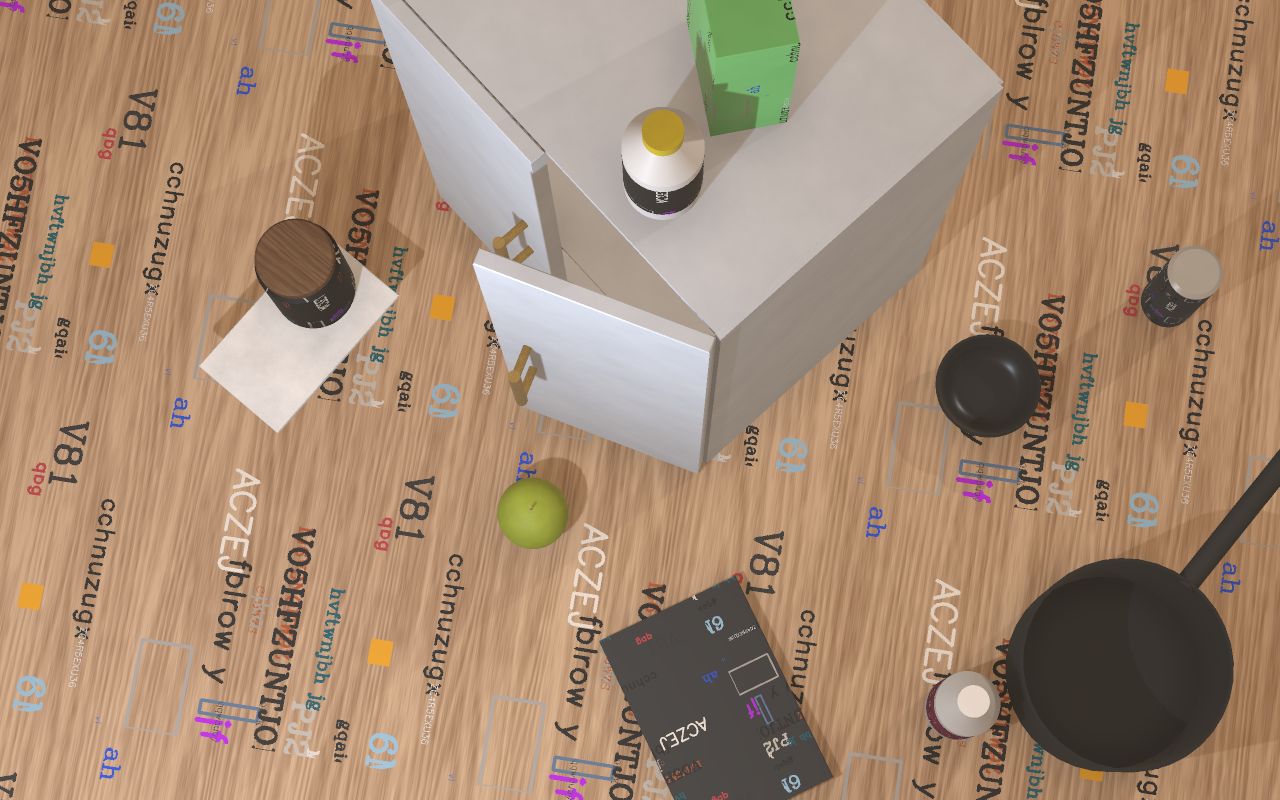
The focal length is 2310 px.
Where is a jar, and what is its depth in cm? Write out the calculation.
Location: (304, 273)
Edge pixels: (270, 296), (339, 250)
Apparent size = √((339 − 270)² + (296 − 250)²) = 83 px
Physical size ≈ 7.8 cm
Depth = focal length × physical size ÷ apparent size = 2310 × 7.8 ÷ 83 = 217.1 cm
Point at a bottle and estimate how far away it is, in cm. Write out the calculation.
Location: (663, 162)
Edge pixels: (622, 163), (703, 163)
Apparent size = 703 − 622 = 81 px
Physical size ≈ 5.8 cm
Depth = focal length × physical size ÷ apparent size = 2310 × 5.8 ÷ 81 = 165.4 cm
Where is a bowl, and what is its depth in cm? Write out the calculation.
Location: (988, 385)
Edge pixels: (941, 362), (1035, 409)
Apparent size = √((1035 − 941)² + (409 − 362)²) = 105 px
Physical size ≈ 10.5 cm
Depth = focal length × physical size ÷ apparent size = 2310 × 10.5 ÷ 105 = 231.0 cm
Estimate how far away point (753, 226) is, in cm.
174.1
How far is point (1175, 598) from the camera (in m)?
2.25
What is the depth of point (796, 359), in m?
2.17
